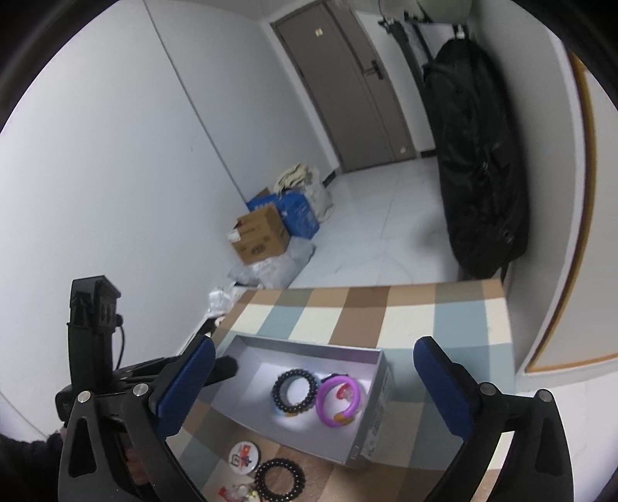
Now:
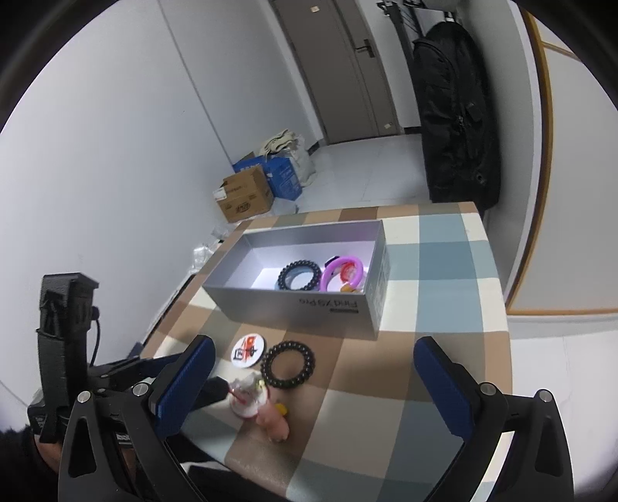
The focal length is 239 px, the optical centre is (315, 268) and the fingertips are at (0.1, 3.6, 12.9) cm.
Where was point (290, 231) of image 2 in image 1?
[284, 343]
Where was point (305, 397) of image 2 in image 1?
out of view
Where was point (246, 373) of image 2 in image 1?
[241, 481]
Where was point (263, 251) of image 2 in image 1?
[260, 351]
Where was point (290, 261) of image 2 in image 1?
[286, 369]
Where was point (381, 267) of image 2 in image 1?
[377, 403]
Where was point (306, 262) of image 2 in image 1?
[303, 372]
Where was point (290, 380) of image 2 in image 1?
[281, 496]
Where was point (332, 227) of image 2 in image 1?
[328, 348]
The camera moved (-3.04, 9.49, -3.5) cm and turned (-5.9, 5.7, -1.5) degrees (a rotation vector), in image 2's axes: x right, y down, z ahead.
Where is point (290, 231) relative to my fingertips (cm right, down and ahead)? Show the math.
Match in image 1: (284, 343)
Lens distortion: small
Without the rotation = (284, 343) rotated by (5.9, -5.7, 1.5) degrees = (259, 317)
Shift in y = 317 - 231 = 86 px
Pixels from centre = 317 - 268 = 49 px
Depth = (focal length · move down - pixels from centre · move ahead) / shift = (239 · 9.49 - 49 · (-3.5)) / 86 = (2268.11 - (-171.5)) / 86 = 2439.61 / 86 = 28.4 cm
Right of the camera = (x - centre x) · depth / focal length = (290 - 315) · 28.4 / 239 = -3.0 cm
Down from the camera = (y - centre y) · depth / focal length = (231 - 268) · 28.4 / 239 = -4.4 cm
From the fingertips = (right, down, depth) - fingertips = (-3.0, -4.4, 28.4) - (0.1, 3.6, 12.9) = (-3.1, -8.0, 15.5) cm
Between the fingers? no
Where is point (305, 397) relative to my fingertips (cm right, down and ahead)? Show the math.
Match in image 1: out of view, so can't triangulate
Estimated depth ≈ 18.0 cm
Right of the camera ≈ -0.9 cm
Down from the camera ≈ 10.8 cm
From the fingertips = (right, down, depth) - fingertips = (-0.9, 10.8, 18.0) - (0.1, 3.6, 12.9) = (-1.0, 7.2, 5.1) cm
Between the fingers? no
